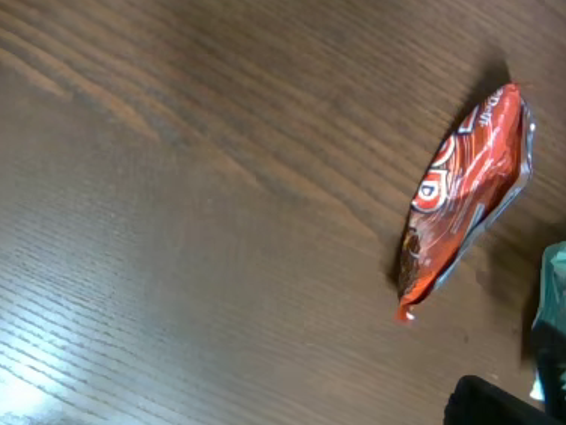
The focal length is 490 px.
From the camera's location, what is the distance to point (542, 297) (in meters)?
0.367

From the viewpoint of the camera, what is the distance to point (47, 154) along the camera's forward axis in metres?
0.287

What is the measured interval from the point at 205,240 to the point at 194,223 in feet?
0.042

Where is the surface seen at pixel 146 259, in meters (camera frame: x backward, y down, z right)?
(-0.306, 0.031, -0.088)

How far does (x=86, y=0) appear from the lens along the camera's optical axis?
289mm

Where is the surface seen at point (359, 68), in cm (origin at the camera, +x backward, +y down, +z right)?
(-33.7, -9.5, 4.9)

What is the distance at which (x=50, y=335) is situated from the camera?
0.959 feet

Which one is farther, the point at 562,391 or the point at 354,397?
the point at 354,397

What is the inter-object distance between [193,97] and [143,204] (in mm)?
75

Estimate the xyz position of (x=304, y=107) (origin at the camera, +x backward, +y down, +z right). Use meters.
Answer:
(-0.328, -0.068, 0.013)

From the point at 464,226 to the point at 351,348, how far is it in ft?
0.360

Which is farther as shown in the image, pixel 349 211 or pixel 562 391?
pixel 349 211

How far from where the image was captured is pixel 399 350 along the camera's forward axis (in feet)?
1.167

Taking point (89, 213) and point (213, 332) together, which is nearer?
point (89, 213)

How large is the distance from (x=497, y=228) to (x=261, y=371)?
19.5 centimetres

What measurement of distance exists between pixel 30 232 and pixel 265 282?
155 millimetres

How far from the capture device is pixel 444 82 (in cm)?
35.3

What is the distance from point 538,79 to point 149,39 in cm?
26.9

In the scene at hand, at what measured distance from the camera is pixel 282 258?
12.98 inches

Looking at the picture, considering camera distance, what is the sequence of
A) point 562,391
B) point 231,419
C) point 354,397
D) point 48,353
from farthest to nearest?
point 354,397 → point 231,419 → point 48,353 → point 562,391

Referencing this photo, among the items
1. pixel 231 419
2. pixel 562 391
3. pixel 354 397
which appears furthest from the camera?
pixel 354 397

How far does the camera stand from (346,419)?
0.348 meters

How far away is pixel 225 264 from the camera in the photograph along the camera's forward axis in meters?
0.320
